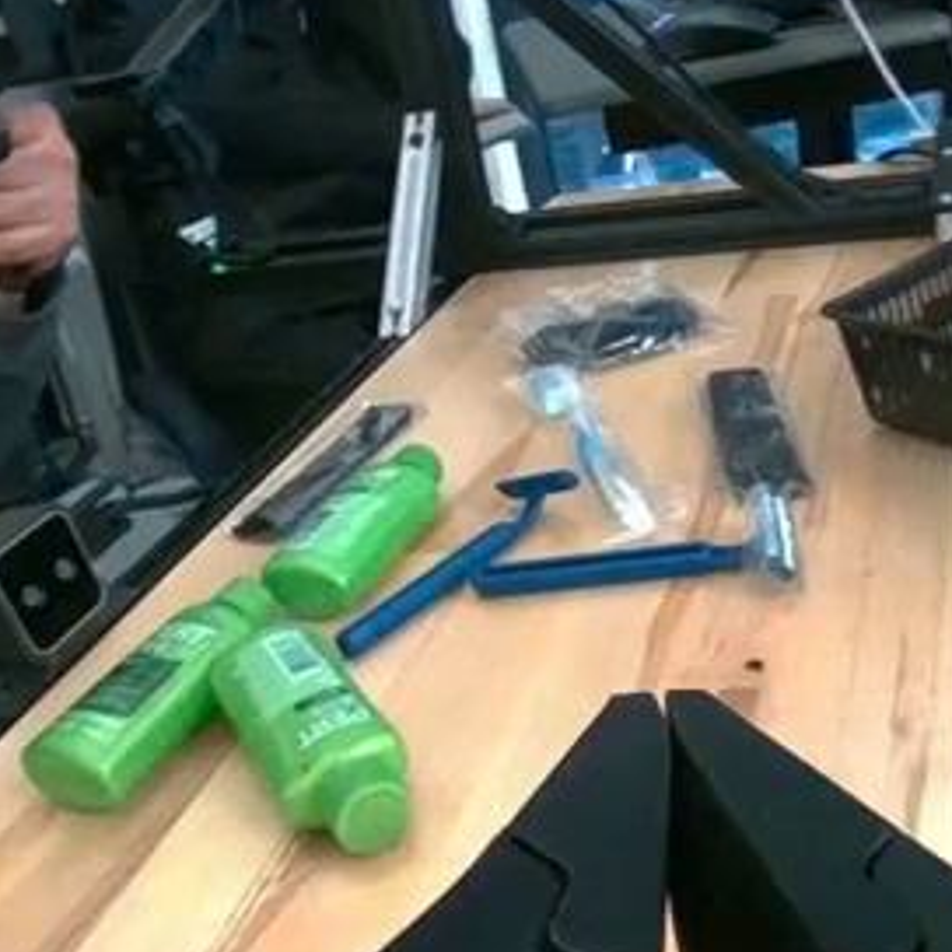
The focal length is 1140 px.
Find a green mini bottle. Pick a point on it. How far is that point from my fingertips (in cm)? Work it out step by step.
Where the fingertips would meet: at (678, 731), depth: about 10.9 cm
Green mini bottle: at (138, 715), depth: about 34.6 cm
Ahead = object depth - fingertip depth = 34.6 - 10.9 = 23.7 cm
Right of the fingertips: about -14.2 cm
Down from the fingertips: about 3.6 cm
Total distance = sqrt(ahead^2 + right^2 + down^2) = sqrt(23.7^2 + (-14.2)^2 + 3.6^2) = 27.9 cm
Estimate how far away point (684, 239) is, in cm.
71.7
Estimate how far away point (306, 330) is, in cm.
136.1
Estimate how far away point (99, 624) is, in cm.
43.3
